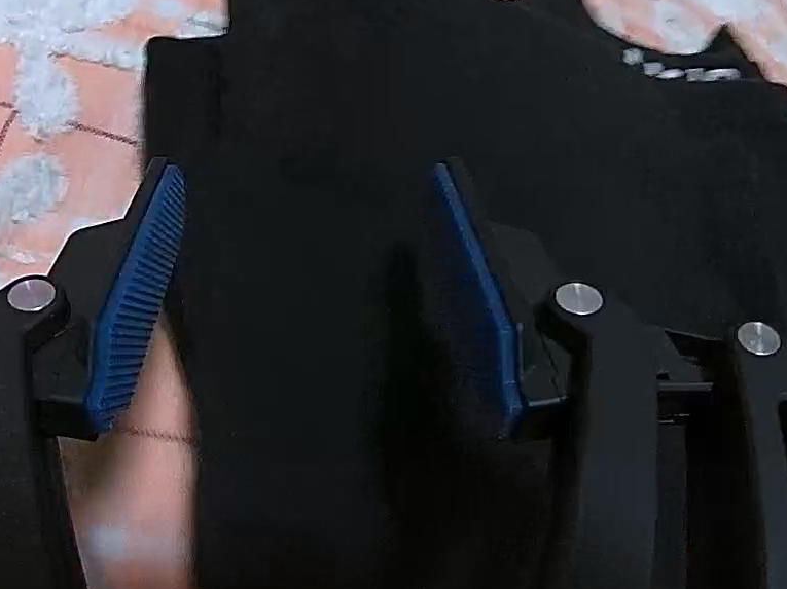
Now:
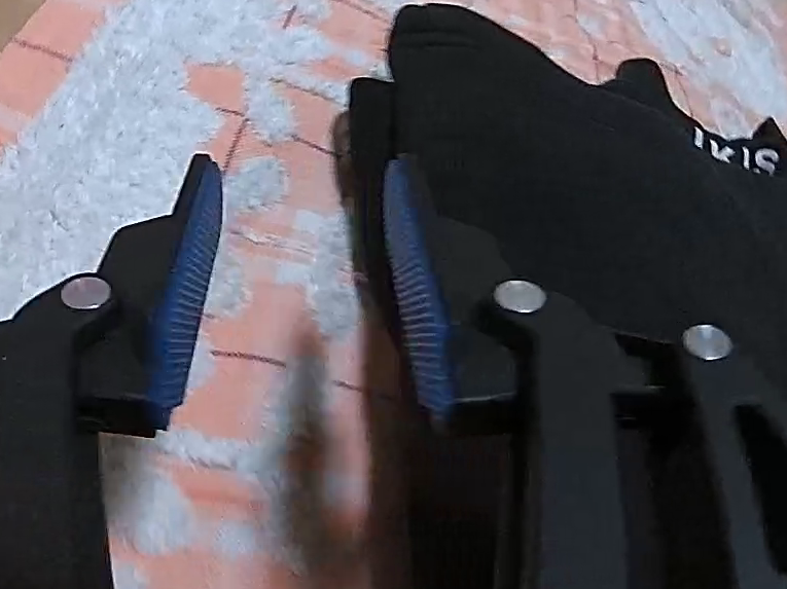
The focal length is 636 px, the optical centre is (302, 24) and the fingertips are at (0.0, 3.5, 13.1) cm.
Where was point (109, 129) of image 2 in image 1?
out of view
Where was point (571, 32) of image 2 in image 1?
out of view
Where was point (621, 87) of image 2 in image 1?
[536, 3]
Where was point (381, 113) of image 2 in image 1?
[196, 79]
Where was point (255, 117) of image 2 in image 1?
[24, 107]
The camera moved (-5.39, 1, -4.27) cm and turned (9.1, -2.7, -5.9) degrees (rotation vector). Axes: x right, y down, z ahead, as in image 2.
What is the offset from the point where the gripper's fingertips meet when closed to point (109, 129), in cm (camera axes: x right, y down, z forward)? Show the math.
In image 1: out of view, so can't triangulate
Depth by eye ≈ 17.6 cm
Right of the camera ≈ -5.6 cm
Down from the camera ≈ 3.0 cm
Offset = (right, down, depth) - fingertips = (-5.6, 3.0, 17.6) - (0.0, 3.5, 13.1) = (-5.6, -0.5, 4.5) cm
Would the fingertips close on that exact spot? no
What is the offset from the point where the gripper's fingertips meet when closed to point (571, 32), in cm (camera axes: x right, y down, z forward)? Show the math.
In image 1: out of view, so can't triangulate
Depth by eye ≈ 32.2 cm
Right of the camera ≈ 14.6 cm
Down from the camera ≈ 0.4 cm
Offset = (right, down, depth) - fingertips = (14.6, 0.4, 32.2) - (0.0, 3.5, 13.1) = (14.6, -3.1, 19.1) cm
Would the fingertips close on that exact spot? no
